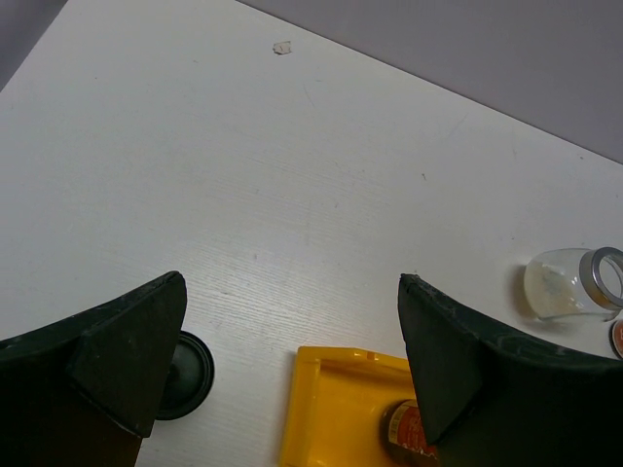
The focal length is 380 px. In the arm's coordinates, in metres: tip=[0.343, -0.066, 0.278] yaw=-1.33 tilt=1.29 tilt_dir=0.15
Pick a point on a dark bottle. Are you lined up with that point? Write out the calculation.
Dark bottle: at (403, 442)
Going straight down, the gripper lands at: (226, 349)
Gap right in the image ≈ 0.156 m
Gap up in the image ≈ -0.083 m
Image right, in the arm's axes = (cos(yaw), sin(yaw)) = (cos(-1.33), sin(-1.33)) = (0.238, -0.971)
Image up, in the arm's axes = (-sin(yaw), cos(yaw)) = (0.971, 0.238)
Move = gap right · image right + gap up · image up = 0.156 · (0.238, -0.971) + (-0.083) · (0.971, 0.238) = (-0.043, -0.171) m
Target = tip + move = (0.343, -0.066) + (-0.043, -0.171) = (0.300, -0.237) m
Distance to move = √((-0.043)² + (-0.171)²) = 0.176 m
Lined up (within 0.02 m)? 0.176 ≥ 0.02, so no
